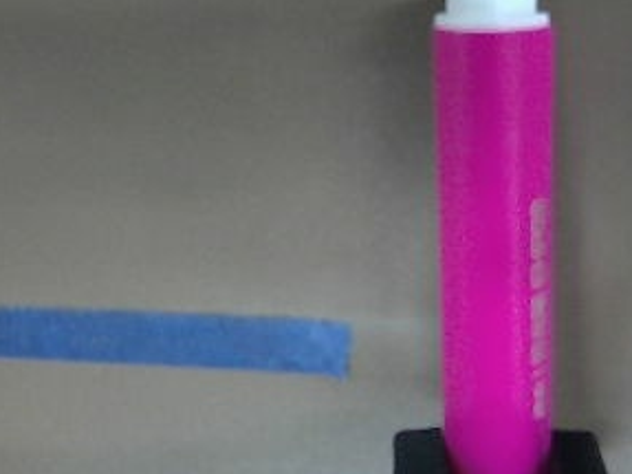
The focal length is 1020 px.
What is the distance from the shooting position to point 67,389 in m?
0.204

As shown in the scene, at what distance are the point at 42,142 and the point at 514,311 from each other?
9.1cm

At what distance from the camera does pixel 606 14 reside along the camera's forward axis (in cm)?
14.7

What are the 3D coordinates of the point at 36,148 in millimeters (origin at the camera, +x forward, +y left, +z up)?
(186, 49, 16)

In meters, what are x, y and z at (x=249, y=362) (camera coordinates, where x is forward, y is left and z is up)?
(0.189, 0.012, -0.022)

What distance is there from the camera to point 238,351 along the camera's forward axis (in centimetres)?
18.9

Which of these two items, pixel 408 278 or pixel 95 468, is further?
pixel 95 468

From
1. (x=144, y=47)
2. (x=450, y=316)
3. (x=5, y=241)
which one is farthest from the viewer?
(x=5, y=241)

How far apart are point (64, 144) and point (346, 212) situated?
5.2 cm

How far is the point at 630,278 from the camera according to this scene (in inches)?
6.35

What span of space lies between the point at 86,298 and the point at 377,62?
73mm

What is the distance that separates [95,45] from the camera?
175 millimetres

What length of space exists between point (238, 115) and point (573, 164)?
56 mm

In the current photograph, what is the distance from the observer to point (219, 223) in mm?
181

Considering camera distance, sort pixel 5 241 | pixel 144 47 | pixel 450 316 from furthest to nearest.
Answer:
pixel 5 241
pixel 144 47
pixel 450 316

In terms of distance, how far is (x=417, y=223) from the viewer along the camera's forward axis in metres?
0.169

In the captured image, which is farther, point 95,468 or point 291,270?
point 95,468

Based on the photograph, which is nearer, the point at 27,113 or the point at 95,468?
the point at 27,113

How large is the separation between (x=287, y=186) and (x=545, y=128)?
50mm

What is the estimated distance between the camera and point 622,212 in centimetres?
15.8

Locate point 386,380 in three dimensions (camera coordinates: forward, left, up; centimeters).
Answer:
(18.2, -1.2, -2.5)

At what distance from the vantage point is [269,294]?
0.183 metres
